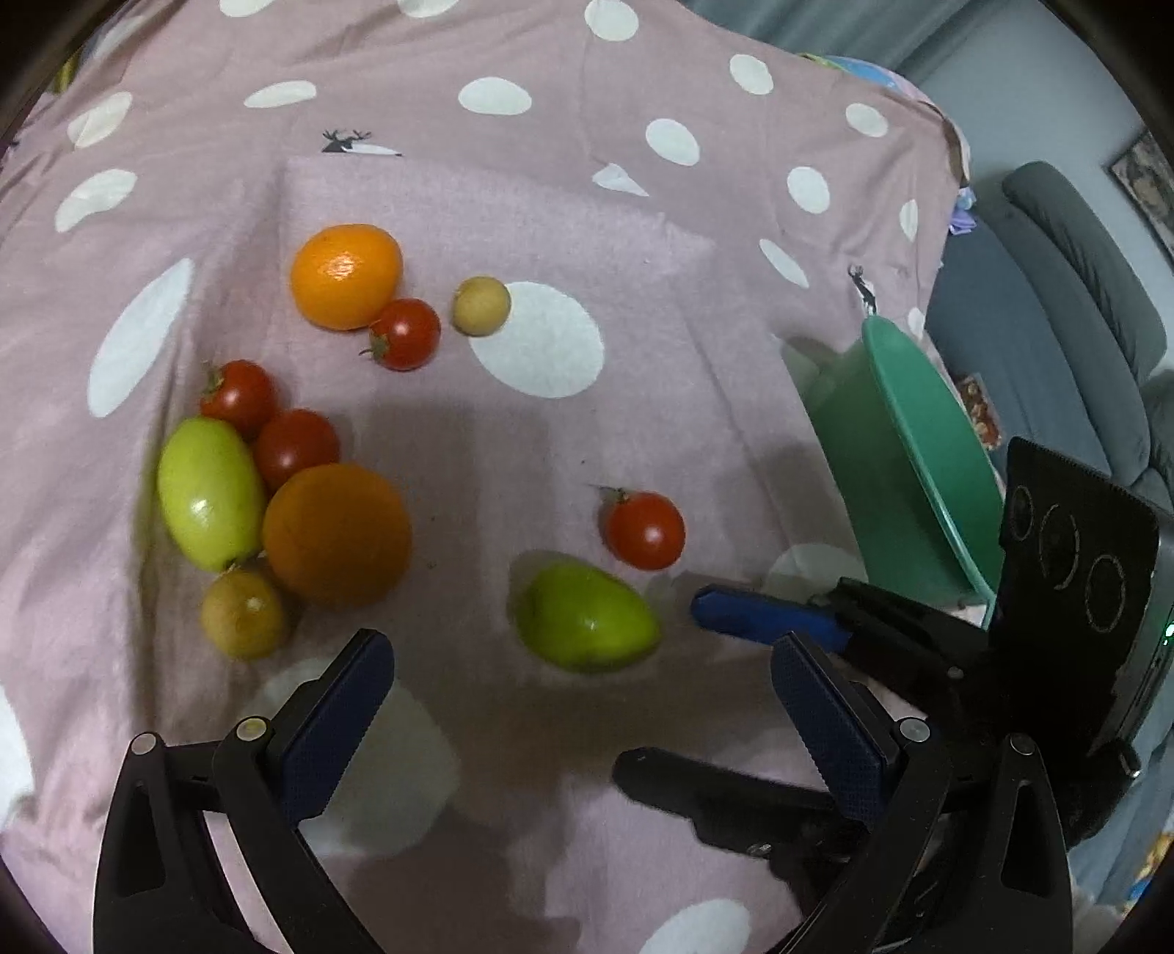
Measure the width of the single red tomato from the image.
Answer:
Around 3.1 cm across.
Please tell me whether the single red tomato or the pale green fruit near [208, 503] is farther from the camera.
Answer:
The farther one is the single red tomato.
whats closer to the camera the small yellowish fruit near [241, 613] or the green bowl
Answer:
It looks like the small yellowish fruit is nearer.
what depth is the small tan fruit near [480, 305] at
Answer:
Approximately 17.3 cm.
